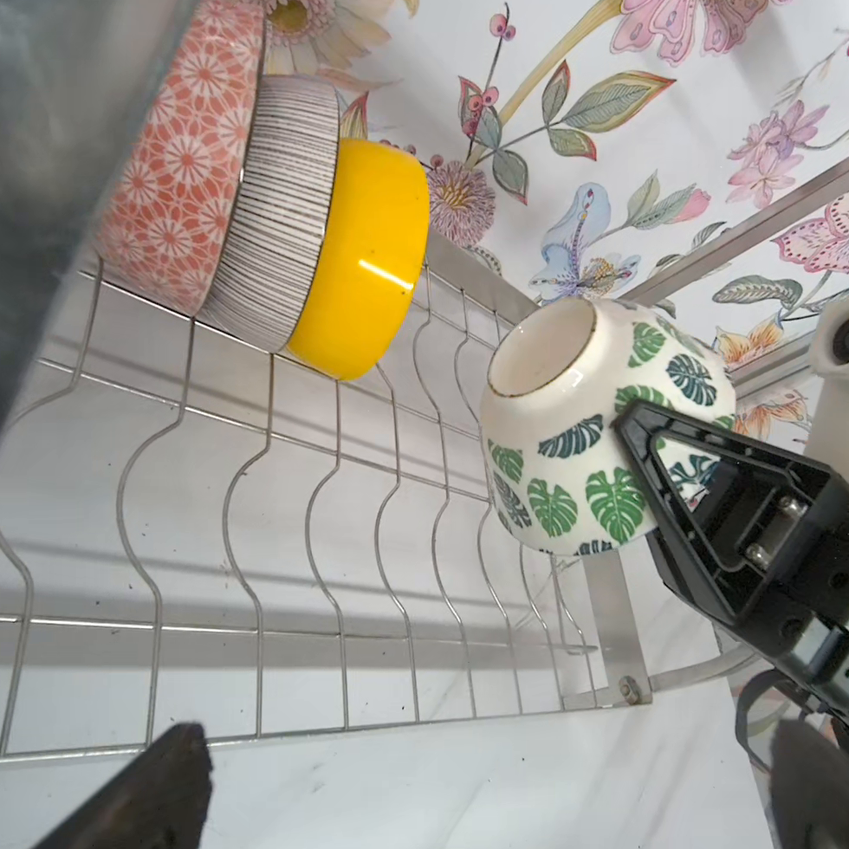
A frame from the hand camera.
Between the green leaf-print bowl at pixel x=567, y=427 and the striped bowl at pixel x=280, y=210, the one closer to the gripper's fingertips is the green leaf-print bowl.
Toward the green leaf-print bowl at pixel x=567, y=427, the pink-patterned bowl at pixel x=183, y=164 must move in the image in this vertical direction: down.
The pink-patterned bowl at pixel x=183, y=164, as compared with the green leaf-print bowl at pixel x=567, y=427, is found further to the left in the image.
